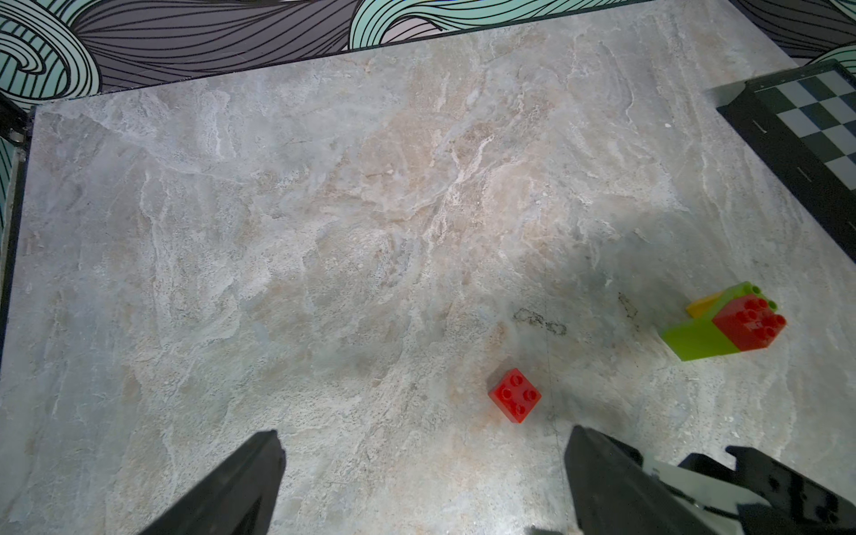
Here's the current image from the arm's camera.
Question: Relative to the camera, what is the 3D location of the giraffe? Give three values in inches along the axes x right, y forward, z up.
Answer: [10.2, 10.1, -1.6]

